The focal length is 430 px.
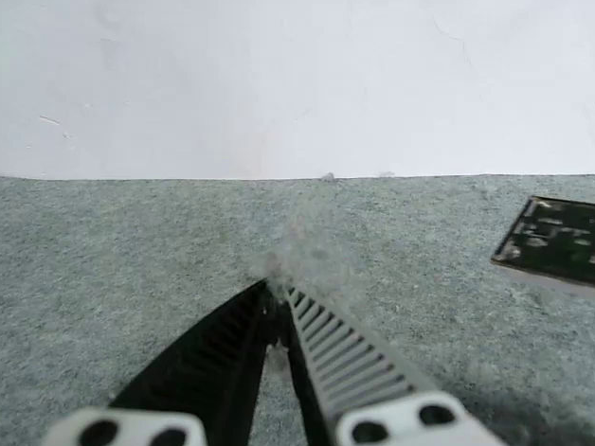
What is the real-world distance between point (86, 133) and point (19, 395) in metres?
0.295

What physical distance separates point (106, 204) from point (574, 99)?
460 mm

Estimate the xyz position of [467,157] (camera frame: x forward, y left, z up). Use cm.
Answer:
(43.7, -17.4, 6.7)

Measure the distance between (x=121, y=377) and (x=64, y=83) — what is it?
31.6 centimetres

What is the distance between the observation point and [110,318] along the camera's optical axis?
0.292 metres

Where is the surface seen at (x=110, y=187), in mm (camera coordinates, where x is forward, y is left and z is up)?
(460, 201, 39)

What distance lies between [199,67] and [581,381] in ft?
1.264

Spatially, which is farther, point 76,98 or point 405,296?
point 76,98

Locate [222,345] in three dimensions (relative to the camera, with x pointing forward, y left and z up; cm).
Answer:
(10.1, 1.8, -2.9)

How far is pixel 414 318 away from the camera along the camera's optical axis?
0.280 metres

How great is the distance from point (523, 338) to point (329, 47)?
28.5 cm

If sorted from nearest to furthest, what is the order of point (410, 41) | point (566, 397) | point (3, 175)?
1. point (566, 397)
2. point (410, 41)
3. point (3, 175)

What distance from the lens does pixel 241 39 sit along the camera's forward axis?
0.392 meters

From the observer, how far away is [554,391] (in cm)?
23.0

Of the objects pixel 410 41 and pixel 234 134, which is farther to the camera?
pixel 234 134

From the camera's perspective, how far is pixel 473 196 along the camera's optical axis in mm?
410

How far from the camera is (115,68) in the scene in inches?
16.34

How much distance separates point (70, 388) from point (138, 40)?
30.7 centimetres

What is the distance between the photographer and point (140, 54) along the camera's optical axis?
40.6 cm

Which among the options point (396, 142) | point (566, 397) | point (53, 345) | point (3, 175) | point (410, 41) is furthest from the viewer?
point (3, 175)

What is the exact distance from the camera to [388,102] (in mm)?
414

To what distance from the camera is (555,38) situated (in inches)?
14.62

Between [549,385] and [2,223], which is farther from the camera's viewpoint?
[2,223]
